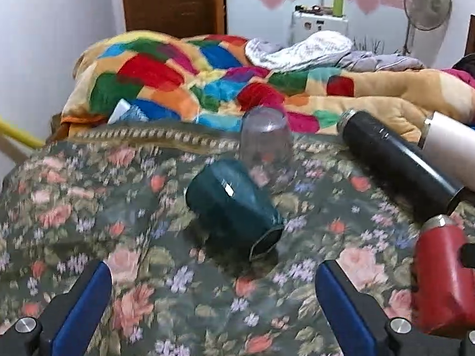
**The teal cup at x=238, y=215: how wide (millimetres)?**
66 mm

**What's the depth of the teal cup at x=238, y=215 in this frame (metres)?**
0.262 m

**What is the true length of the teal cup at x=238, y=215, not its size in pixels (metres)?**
0.100 m

